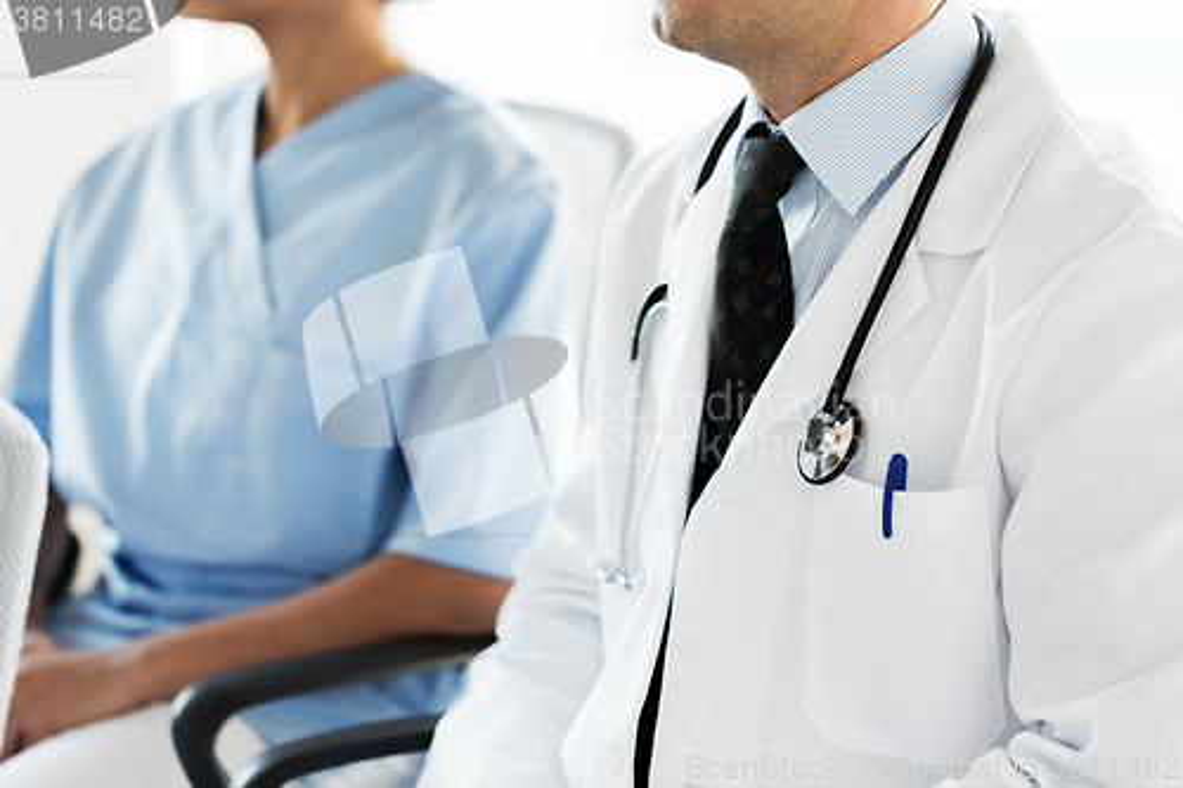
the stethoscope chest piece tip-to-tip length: 2 inches
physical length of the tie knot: 2 inches
